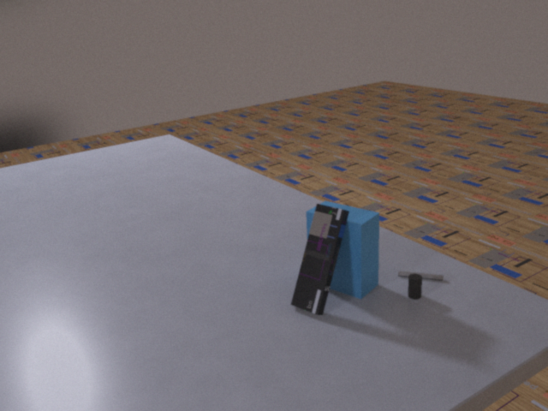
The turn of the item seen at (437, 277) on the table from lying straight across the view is 18 deg.
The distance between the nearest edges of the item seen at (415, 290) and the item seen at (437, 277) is 4cm.
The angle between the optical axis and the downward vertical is 68 deg.
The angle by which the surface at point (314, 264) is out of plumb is 29 deg.
